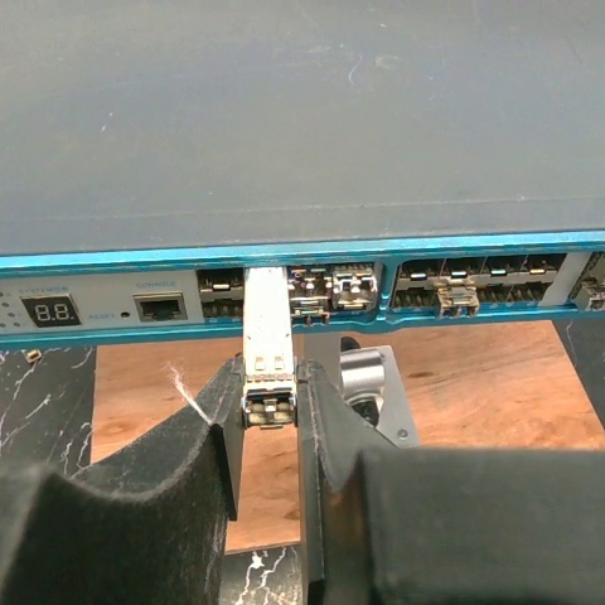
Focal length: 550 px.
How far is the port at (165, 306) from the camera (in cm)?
18.3
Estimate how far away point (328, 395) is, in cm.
11.4
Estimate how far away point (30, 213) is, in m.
0.176
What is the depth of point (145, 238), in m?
0.169
